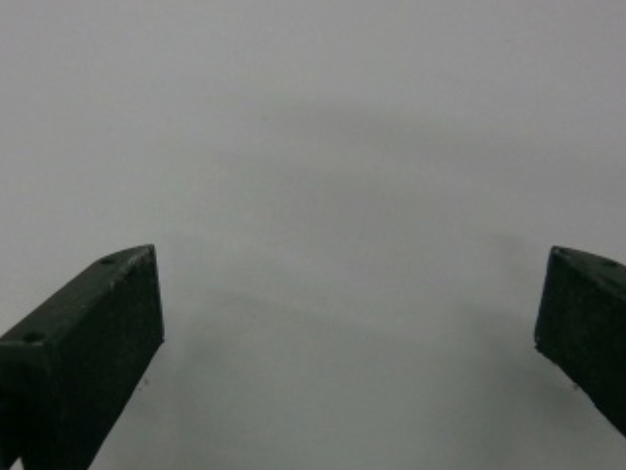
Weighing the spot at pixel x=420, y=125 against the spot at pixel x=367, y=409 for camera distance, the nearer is the spot at pixel x=367, y=409.
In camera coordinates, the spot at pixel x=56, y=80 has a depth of 15 cm.
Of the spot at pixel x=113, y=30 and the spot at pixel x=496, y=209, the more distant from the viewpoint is the spot at pixel x=113, y=30.
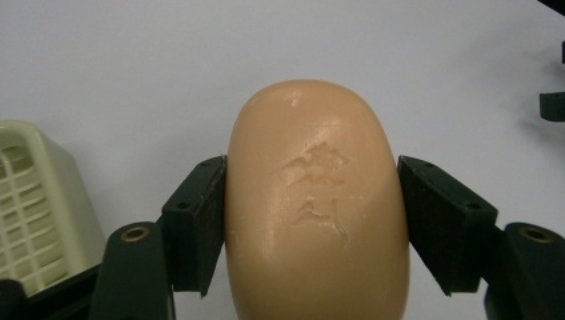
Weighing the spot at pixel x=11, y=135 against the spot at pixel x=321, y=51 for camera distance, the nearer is the spot at pixel x=11, y=135.
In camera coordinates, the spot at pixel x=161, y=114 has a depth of 21 cm.
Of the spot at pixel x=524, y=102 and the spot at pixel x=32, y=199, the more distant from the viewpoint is the spot at pixel x=524, y=102.
